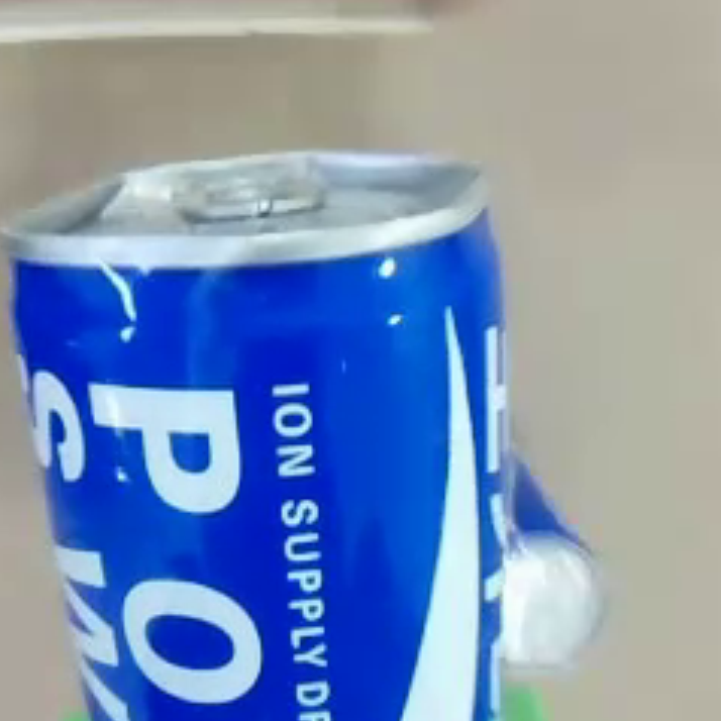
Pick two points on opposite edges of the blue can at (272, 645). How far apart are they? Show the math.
True span ≈ 4.4 cm
Opposite edges: (80, 663), (499, 624)
Span in pixels = √((499 - 80)² + (663 - 624)²) = 421 px
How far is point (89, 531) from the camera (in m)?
0.104
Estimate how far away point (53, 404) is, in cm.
10.1
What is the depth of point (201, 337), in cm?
9.0
